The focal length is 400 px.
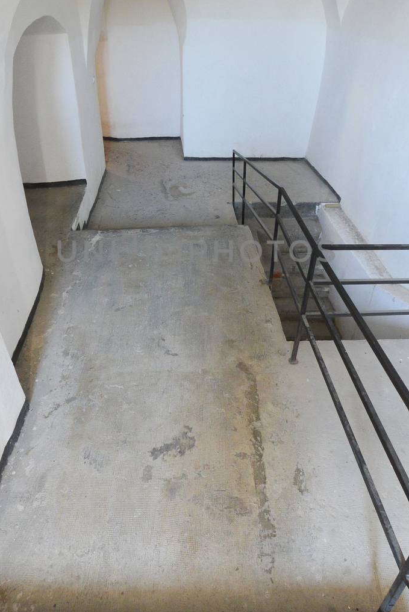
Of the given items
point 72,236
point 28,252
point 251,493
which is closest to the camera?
point 251,493

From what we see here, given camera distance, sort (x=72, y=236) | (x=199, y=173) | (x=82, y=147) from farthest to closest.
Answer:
1. (x=199, y=173)
2. (x=82, y=147)
3. (x=72, y=236)

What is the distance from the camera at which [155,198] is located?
5.28 m

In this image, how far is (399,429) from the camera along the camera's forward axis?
2.20m

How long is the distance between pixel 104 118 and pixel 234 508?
6790 mm

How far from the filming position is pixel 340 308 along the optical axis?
16.7ft

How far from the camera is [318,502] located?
6.34ft

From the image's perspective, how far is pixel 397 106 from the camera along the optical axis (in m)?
3.64

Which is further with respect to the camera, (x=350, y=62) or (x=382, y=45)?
(x=350, y=62)

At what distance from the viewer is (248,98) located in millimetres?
5878

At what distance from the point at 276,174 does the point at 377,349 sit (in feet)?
17.1

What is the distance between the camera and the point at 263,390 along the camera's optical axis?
2360 millimetres

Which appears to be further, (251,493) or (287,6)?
(287,6)

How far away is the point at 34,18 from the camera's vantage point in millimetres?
2654

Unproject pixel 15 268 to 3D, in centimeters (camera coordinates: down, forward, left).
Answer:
(-25, 250, 119)

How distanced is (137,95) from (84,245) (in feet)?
14.8

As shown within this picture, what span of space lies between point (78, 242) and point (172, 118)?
4507 millimetres

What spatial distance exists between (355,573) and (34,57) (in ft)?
14.7

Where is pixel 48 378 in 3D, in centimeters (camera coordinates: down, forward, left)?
(40, 242, 91)

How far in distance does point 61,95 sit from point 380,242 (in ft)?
11.9

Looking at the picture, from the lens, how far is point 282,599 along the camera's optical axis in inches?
66.9

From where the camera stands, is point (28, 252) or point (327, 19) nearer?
point (28, 252)

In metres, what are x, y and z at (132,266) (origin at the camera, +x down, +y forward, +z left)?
(-0.34, 3.24, 0.58)
